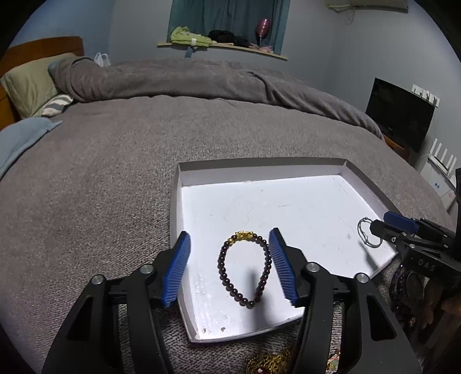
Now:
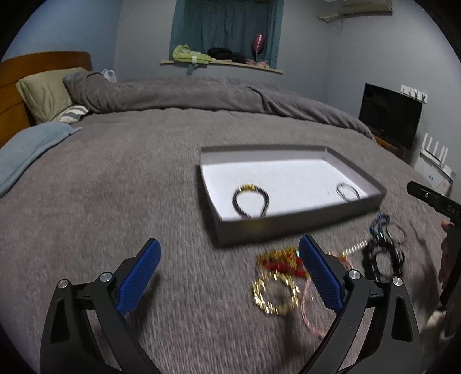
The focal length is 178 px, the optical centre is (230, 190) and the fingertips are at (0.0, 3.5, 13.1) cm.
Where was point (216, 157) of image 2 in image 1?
[200, 176]
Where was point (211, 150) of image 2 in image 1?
[194, 167]
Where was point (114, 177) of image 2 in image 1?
[74, 201]
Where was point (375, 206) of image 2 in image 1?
[399, 256]
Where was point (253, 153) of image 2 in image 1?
[252, 169]
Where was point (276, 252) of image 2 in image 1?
[273, 356]
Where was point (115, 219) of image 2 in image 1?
[70, 277]
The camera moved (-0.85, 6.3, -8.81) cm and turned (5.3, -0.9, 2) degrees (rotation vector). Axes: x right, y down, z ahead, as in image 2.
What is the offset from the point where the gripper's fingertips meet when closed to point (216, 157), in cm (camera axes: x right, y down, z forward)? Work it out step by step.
In image 1: (200, 176)
Lens distortion: small
Corrected for the turn = (200, 176) rotated by (-5.3, 0.9, -2) degrees = (203, 194)
Parallax in y = 194 - 157 = 37 px
Pixels from centre = 194 - 190 = 4 px
Depth = (focal length * move down - pixels from centre * move ahead) / parallax = (178 * 6.3 - 4 * (-8.81)) / 37 = (1121.4 - (-35.24)) / 37 = 1156.64 / 37 = 31.3 cm
Right of the camera: about -2.6 cm
Down from the camera: about -5.9 cm
Offset = (right, down, depth) - fingertips = (-2.6, -5.9, 31.3) - (0.0, 3.5, 13.1) = (-2.6, -9.4, 18.2) cm
Between the fingers? no
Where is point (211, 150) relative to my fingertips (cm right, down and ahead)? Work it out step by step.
In image 1: (194, 167)
Lens distortion: small
Corrected for the turn = (194, 167) rotated by (-5.3, 0.9, -2) degrees = (197, 185)
Parallax in y = 185 - 150 = 35 px
Pixels from centre = 185 - 190 = -5 px
Depth = (focal length * move down - pixels from centre * move ahead) / parallax = (178 * 6.3 - (-5) * (-8.81)) / 35 = (1121.4 - 44.05) / 35 = 1077.35 / 35 = 30.8 cm
Right of the camera: about -3.4 cm
Down from the camera: about -7.1 cm
Offset = (right, down, depth) - fingertips = (-3.4, -7.1, 30.8) - (0.0, 3.5, 13.1) = (-3.4, -10.6, 17.7) cm
Between the fingers? no
